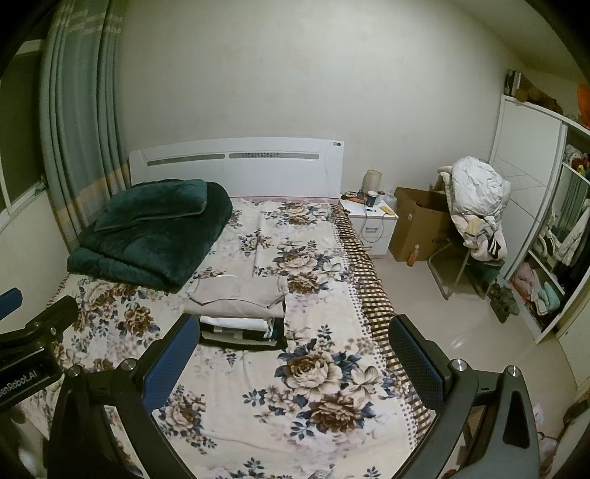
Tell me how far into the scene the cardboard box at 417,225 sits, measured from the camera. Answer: 5.3 feet
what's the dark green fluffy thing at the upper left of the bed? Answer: It's a folded blanket or quilt.
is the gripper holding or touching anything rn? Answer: No, both grippers look open and empty.
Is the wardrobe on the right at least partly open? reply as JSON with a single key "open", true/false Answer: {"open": true}
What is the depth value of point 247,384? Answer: 2.0 feet
